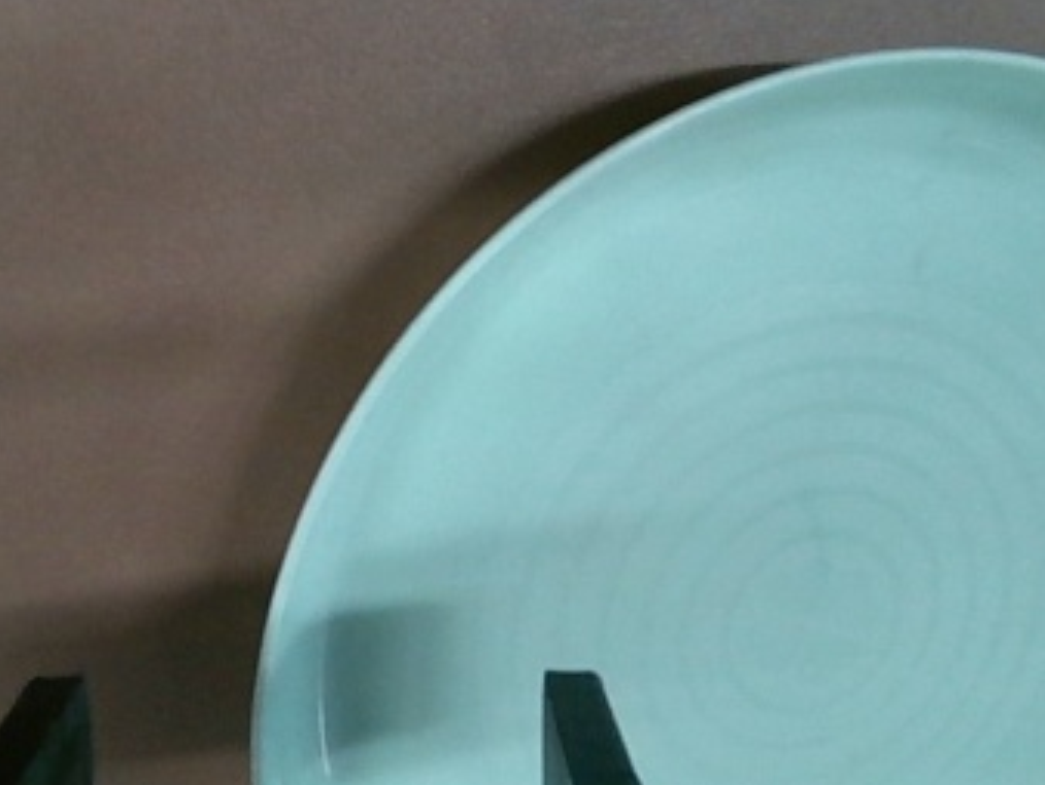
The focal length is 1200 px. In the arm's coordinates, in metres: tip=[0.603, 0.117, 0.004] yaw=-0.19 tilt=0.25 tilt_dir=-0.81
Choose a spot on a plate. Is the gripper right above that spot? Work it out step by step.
Plate: at (901, 415)
Where the gripper would land: (309, 695)
Error right in the image ≈ 0.097 m
Error up in the image ≈ 0.032 m
Image right, in the arm's axes = (cos(yaw), sin(yaw)) = (cos(-0.19), sin(-0.19)) = (0.982, -0.189)
Image up, in the arm's axes = (-sin(yaw), cos(yaw)) = (0.189, 0.982)
Move = error right * image right + error up * image up = 0.097 * (0.982, -0.189) + 0.032 * (0.189, 0.982) = (0.101, 0.013) m
Goal = tip + move = (0.603, 0.117) + (0.101, 0.013) = (0.704, 0.130) m
Length of the move = sqrt(0.101^2 + 0.013^2) = 0.102 m
Lined up (within 0.02 m)? 0.102 >= 0.02, so no
